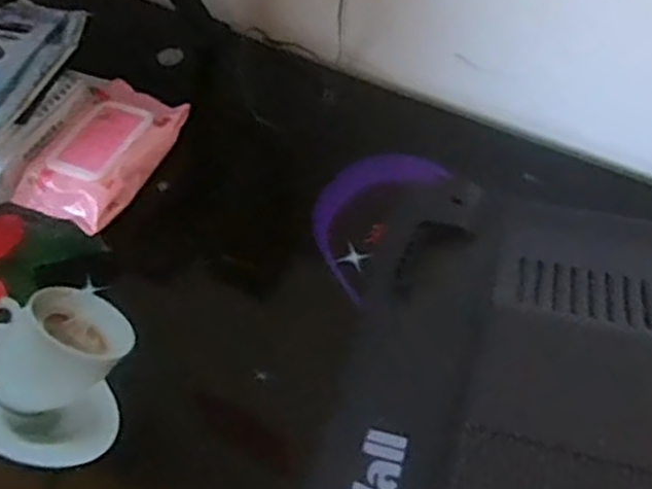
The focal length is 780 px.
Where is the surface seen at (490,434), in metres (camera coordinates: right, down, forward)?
(0.104, 0.121, 0.501)

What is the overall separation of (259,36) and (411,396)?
1.518ft

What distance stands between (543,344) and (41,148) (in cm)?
47.1

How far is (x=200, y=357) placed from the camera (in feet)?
2.057

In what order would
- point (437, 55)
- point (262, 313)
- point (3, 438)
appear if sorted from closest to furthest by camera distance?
point (3, 438) → point (262, 313) → point (437, 55)

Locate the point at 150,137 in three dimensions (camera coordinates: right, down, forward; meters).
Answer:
(-0.161, -0.098, 0.712)

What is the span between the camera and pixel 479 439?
50.3cm

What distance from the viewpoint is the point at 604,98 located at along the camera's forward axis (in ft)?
2.348

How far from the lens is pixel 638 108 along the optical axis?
706 mm

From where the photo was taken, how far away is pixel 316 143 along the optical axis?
766 mm

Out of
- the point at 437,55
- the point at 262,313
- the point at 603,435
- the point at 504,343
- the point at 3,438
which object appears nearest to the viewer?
the point at 603,435

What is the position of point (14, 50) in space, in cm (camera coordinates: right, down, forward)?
(-27.4, -17.0, 68.1)

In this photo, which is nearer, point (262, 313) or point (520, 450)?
point (520, 450)

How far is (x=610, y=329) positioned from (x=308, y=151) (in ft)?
1.123

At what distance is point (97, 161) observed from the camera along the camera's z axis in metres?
0.679

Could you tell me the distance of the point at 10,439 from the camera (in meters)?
0.584

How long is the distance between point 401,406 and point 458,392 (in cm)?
4.1

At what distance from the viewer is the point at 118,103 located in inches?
29.16

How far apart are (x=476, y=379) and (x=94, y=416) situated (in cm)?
29.1

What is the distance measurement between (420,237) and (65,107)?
0.356m

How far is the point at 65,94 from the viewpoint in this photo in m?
0.722
